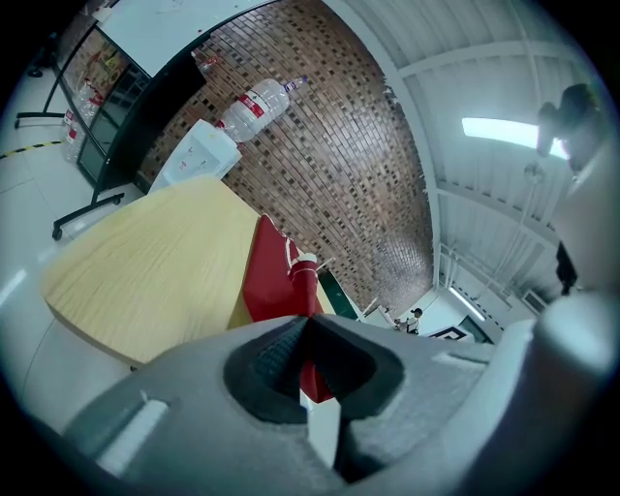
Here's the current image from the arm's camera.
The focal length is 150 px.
Prompt: how far between point x=433, y=163 and point x=249, y=187
In m, please. Just the number.
Response: 2.62

Prompt: how far between point x=400, y=327 and point x=397, y=326
In m, please. Just the number.
Response: 0.06

Prompt: how far between point x=436, y=226 and point x=346, y=233
In m, please. Just the number.
Response: 2.05

Prompt: Who's closer to the camera, point x=346, y=233 or point x=400, y=327?
Response: point x=346, y=233

Prompt: Depth to point x=433, y=163, please. In m, please. Just the number.
Response: 1.70

Prompt: Let me know the depth of point x=436, y=226. In m, please. Just the number.
Response: 2.25

Prompt: Find out if point x=381, y=232 is farther than 4 m from the camera
Yes or no?
Response: no

